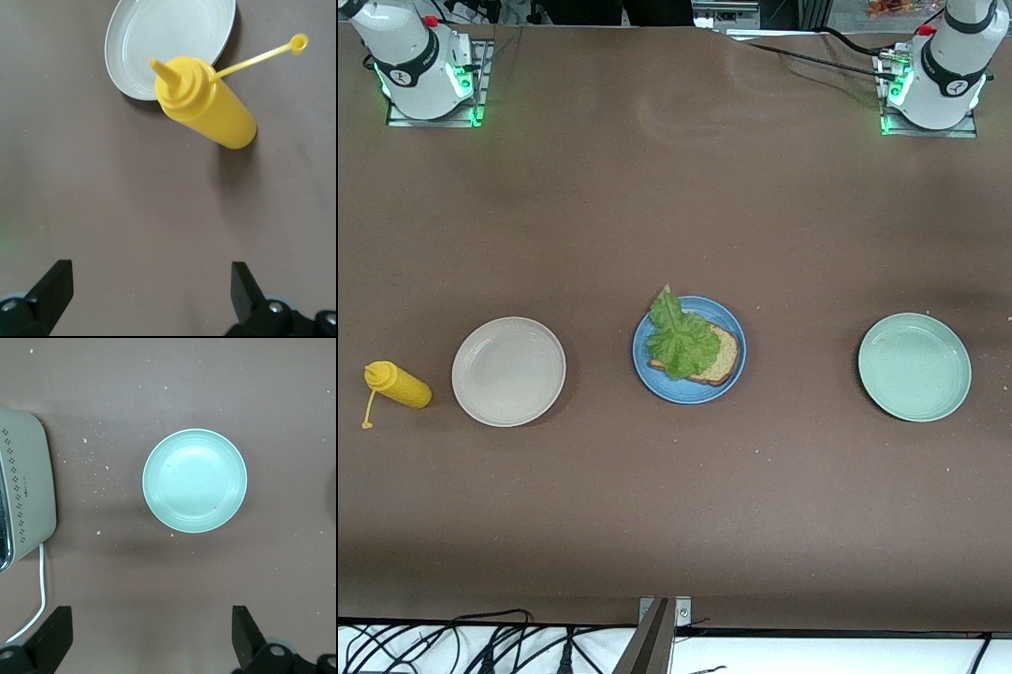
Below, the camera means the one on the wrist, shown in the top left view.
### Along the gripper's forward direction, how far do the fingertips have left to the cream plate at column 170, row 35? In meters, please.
0.233 meters forward.

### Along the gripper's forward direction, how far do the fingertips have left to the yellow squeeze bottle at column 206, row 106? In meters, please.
0.040 meters forward.

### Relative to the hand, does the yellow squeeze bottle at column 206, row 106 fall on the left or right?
Right for the yellow squeeze bottle at column 206, row 106.

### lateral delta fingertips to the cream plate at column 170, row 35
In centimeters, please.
From here, 1.1 centimeters right.

